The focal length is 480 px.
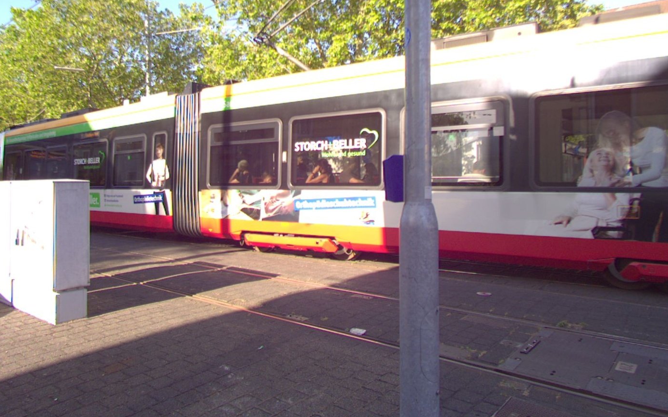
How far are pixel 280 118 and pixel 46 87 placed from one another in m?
27.8

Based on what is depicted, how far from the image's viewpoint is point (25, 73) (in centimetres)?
2629

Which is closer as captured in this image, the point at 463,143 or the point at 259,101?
the point at 259,101

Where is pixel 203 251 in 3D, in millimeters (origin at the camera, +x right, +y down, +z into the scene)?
(-2638, 839, 9507)

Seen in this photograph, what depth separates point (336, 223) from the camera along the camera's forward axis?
8.02 metres

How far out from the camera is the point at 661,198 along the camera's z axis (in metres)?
5.87

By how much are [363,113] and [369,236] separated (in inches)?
75.1

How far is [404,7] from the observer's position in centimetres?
183

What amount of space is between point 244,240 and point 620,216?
6.00 m

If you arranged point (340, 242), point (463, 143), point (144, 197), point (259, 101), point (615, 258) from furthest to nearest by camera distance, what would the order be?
1. point (144, 197)
2. point (463, 143)
3. point (259, 101)
4. point (340, 242)
5. point (615, 258)

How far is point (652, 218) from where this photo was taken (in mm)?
5912

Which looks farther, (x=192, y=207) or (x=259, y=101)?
(x=192, y=207)

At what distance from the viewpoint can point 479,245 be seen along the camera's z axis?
692cm

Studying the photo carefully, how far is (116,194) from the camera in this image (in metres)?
11.5

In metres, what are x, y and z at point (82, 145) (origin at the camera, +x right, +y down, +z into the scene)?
(-6.93, -1.69, 12.57)

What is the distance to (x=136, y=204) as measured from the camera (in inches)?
432

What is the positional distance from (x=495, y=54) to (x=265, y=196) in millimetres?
4420

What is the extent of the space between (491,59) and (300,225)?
155 inches

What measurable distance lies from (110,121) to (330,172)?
22.5 ft

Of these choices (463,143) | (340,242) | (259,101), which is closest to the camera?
(340,242)

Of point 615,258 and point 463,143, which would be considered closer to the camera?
point 615,258

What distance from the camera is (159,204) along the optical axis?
10395 mm

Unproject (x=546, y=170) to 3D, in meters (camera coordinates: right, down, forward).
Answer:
(2.73, -0.49, 6.47)
